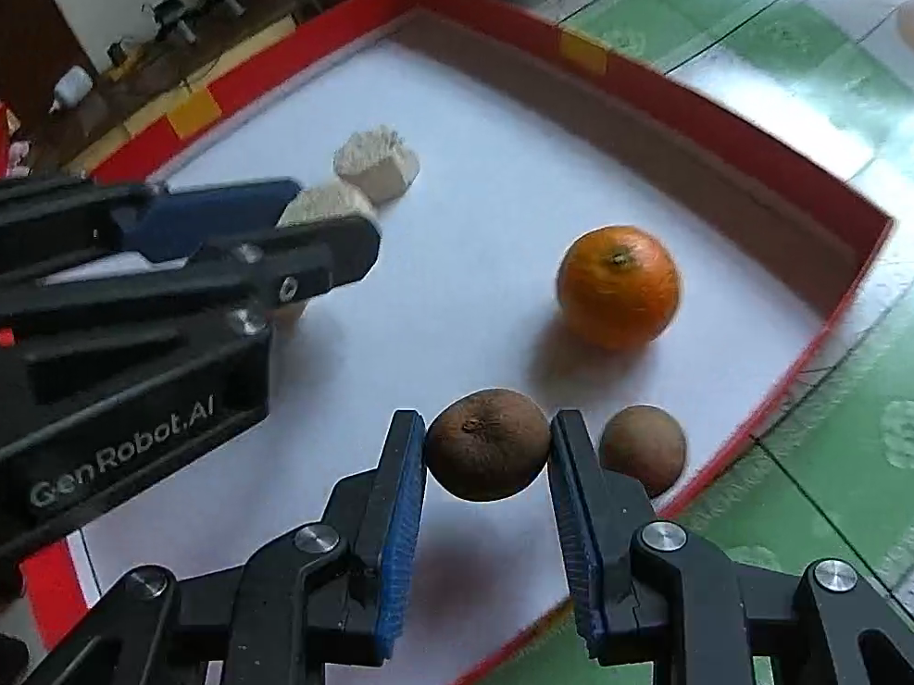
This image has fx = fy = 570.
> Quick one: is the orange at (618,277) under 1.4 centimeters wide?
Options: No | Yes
No
